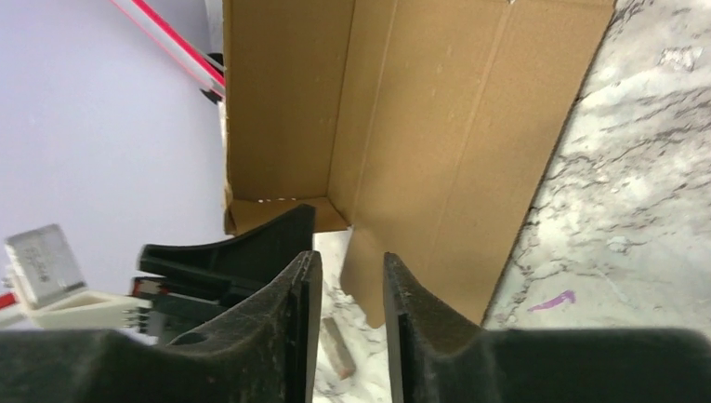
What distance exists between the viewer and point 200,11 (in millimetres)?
716

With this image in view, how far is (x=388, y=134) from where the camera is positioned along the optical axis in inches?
10.88

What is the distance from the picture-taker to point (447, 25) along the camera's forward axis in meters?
0.223

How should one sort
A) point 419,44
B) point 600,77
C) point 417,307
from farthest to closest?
point 419,44 → point 600,77 → point 417,307

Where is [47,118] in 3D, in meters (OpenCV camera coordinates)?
(-0.450, -0.121, 0.599)

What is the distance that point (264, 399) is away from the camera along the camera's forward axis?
6.6 cm

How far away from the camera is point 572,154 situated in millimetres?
167

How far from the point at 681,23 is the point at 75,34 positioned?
0.771m

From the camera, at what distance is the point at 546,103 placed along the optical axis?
0.176 m

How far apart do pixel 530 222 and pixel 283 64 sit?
20.2cm

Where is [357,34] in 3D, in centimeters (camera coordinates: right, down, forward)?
(0.2, -12.2, 29.8)

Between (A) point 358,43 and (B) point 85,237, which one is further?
(B) point 85,237

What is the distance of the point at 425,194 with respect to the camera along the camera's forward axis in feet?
0.815

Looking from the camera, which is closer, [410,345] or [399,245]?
[410,345]

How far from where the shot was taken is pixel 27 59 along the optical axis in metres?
0.601

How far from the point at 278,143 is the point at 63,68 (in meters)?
0.511

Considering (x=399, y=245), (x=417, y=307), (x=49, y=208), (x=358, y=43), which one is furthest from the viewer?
(x=49, y=208)

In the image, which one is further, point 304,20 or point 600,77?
point 304,20

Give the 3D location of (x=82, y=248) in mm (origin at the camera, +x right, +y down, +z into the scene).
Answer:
(-396, 68, 589)

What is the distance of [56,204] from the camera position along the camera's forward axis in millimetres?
584

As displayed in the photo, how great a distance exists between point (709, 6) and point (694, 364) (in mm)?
149

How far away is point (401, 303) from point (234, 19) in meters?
0.240

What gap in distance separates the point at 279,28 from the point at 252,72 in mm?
35
